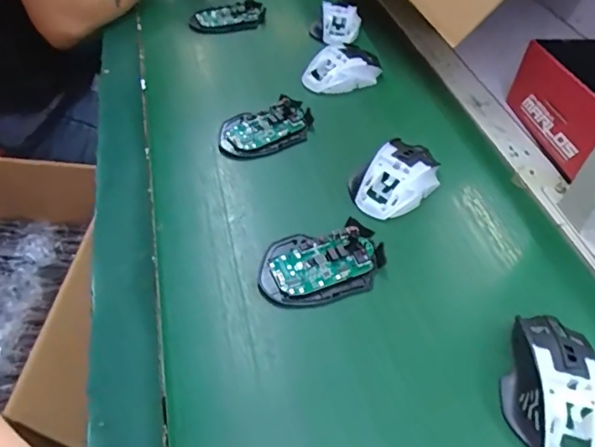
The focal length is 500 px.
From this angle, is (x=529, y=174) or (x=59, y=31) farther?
(x=59, y=31)

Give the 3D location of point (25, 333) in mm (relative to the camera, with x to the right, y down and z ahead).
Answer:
(-378, 152, 691)

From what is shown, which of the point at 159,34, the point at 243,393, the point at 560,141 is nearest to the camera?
the point at 243,393

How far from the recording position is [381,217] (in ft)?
1.630

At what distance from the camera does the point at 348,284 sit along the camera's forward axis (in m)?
0.443

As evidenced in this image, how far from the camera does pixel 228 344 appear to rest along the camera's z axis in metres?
0.397

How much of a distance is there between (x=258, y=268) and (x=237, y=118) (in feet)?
0.673

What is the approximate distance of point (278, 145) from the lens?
55.5cm

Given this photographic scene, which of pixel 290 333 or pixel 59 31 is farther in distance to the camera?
pixel 59 31

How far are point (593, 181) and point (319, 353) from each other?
0.993 ft

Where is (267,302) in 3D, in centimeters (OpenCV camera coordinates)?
(-2.6, 6.7, 42.9)

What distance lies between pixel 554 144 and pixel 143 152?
0.466m

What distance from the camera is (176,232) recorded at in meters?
0.475

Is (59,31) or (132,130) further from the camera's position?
(59,31)

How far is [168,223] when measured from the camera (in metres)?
0.484

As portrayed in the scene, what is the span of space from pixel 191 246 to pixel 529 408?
0.988ft

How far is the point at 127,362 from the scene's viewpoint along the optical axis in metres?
0.386

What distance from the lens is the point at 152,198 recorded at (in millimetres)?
509

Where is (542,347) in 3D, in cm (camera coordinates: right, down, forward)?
(18.4, 9.2, 38.6)

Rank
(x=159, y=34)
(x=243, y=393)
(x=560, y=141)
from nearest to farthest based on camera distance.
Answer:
1. (x=243, y=393)
2. (x=560, y=141)
3. (x=159, y=34)

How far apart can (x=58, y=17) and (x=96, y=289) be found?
529 mm

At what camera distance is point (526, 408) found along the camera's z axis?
37.4cm

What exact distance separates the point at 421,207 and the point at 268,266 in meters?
0.176
